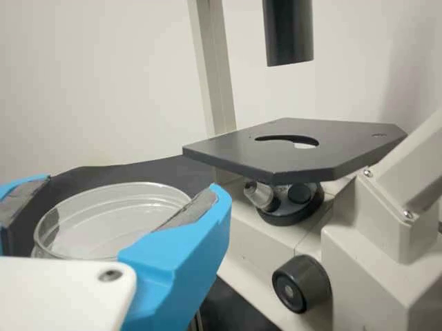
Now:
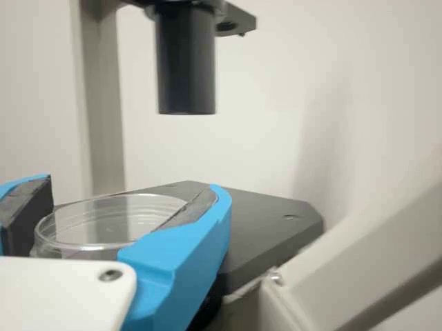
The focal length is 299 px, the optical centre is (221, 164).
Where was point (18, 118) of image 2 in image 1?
[131, 124]
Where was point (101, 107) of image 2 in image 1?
[218, 107]
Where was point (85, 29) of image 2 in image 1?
[207, 53]
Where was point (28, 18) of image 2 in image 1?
[134, 43]
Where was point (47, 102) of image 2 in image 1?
[151, 109]
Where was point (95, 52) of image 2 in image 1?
[214, 68]
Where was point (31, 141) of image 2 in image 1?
[140, 141]
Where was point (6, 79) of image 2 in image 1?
[121, 94]
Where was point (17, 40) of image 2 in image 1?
[127, 61]
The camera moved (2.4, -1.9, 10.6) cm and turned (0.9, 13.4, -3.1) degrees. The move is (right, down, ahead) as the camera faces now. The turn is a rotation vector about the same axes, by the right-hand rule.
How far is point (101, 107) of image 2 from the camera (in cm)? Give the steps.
In image 1: (218, 107)
Lens distortion: small
Corrected for the turn = (218, 107) rotated by (-0.9, -13.4, 3.1) degrees = (150, 108)
Disparity in x = 150 - 101 = 49 px
Pixels from centre = 150 - 221 = -71 px
Depth = (focal length · move right - pixels from centre · move ahead) / disparity = (299 · 2.4 - (-71) · 10.6) / 49 = (717.6 - (-752.6)) / 49 = 1470.2 / 49 = 30.0 cm
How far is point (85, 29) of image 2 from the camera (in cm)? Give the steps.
In image 1: (207, 53)
Lens distortion: small
Corrected for the turn = (207, 53) rotated by (-0.9, -13.4, 3.1) degrees = (141, 52)
Disparity in x = 141 - 85 = 56 px
Pixels from centre = 141 - 221 = -80 px
Depth = (focal length · move right - pixels from centre · move ahead) / disparity = (299 · 2.4 - (-80) · 10.6) / 56 = (717.6 - (-848)) / 56 = 1565.6 / 56 = 28.0 cm
